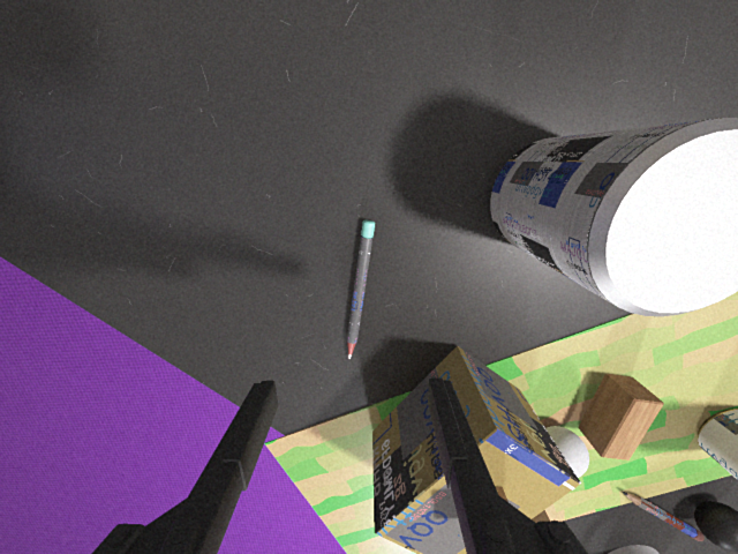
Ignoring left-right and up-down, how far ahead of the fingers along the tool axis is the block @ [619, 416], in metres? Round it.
0.09

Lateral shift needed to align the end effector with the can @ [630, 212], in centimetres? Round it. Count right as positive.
10

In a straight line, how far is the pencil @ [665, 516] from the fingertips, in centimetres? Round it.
41

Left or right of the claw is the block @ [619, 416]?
right

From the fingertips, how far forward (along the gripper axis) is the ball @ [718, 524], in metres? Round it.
0.09

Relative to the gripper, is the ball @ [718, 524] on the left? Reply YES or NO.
NO

